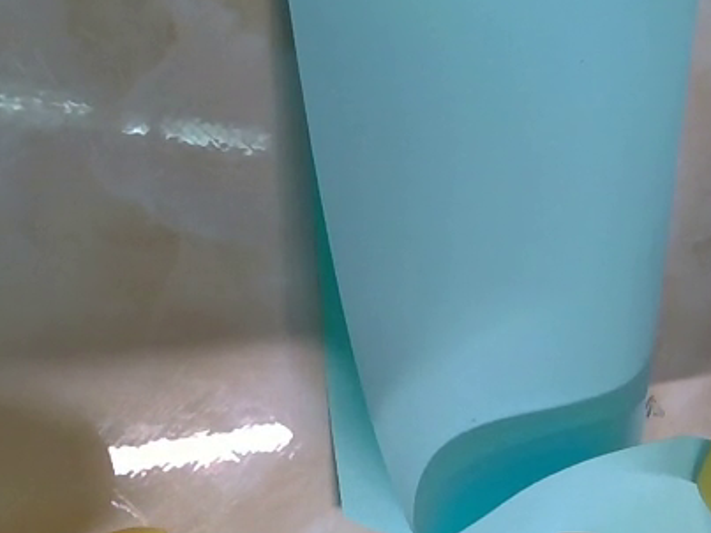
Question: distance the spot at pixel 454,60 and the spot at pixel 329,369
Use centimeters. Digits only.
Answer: 5.4

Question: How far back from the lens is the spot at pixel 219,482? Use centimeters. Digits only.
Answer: 10.7

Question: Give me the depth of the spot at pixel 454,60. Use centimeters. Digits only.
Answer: 11.3

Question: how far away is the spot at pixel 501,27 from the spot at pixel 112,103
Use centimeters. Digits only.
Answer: 6.5

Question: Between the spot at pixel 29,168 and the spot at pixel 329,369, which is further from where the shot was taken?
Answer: spot at pixel 329,369

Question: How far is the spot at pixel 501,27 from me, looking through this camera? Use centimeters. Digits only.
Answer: 11.7

